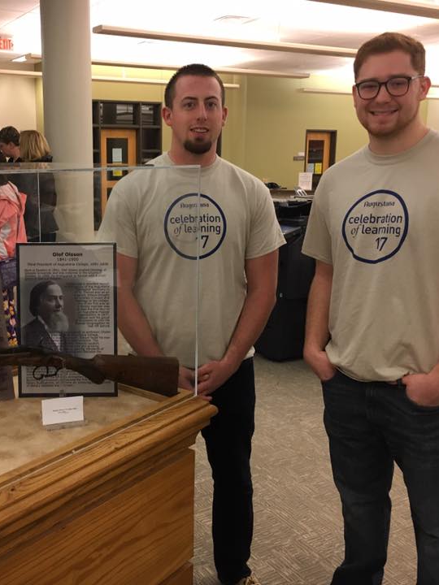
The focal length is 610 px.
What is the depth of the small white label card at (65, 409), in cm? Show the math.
Endpoints: (41, 413), (83, 409)
Real span ≈ 7.9 cm
Span in pixels = √((83 - 41)² + (413 - 409)²) = 42 px
Depth = focal length × real span / span in pixels = 610 × 7.9 / 42 = 114.7 cm
